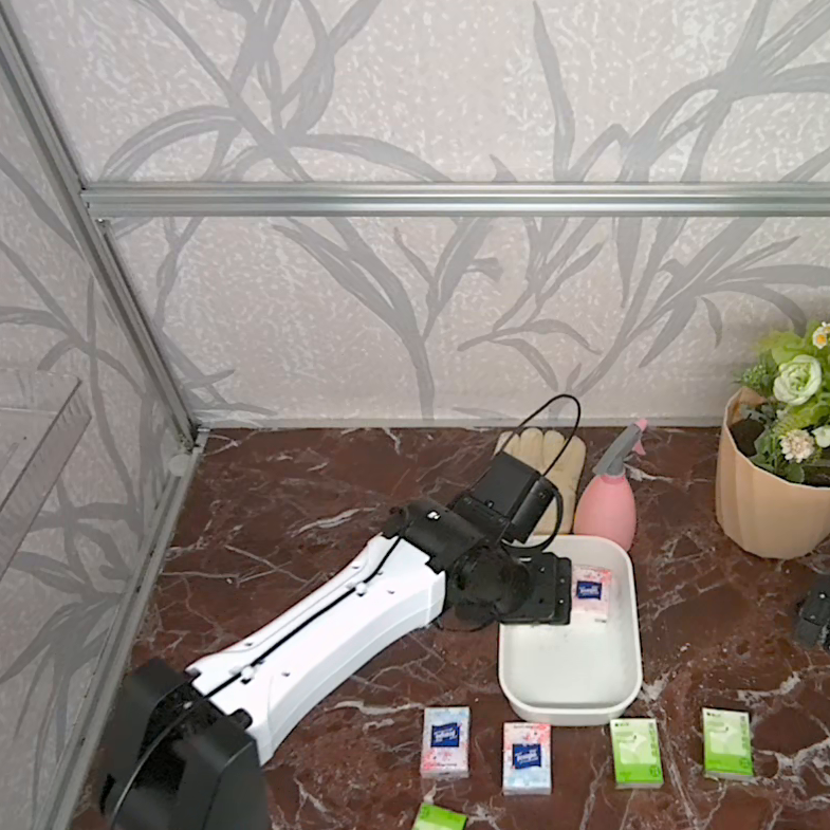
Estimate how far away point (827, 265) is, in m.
1.063
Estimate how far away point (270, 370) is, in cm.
119.1
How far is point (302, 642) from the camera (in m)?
0.500
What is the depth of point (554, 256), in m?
1.048
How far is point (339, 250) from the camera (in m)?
1.037
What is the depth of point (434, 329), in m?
1.135
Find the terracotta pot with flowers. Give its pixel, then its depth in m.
(826, 409), 0.875 m
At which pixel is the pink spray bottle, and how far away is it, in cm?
(606, 500), 98.9 cm
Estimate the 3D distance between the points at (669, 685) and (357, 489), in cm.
52.9
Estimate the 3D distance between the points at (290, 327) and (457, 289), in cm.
25.6
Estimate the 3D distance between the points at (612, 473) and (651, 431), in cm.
27.3
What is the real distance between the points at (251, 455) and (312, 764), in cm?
51.5
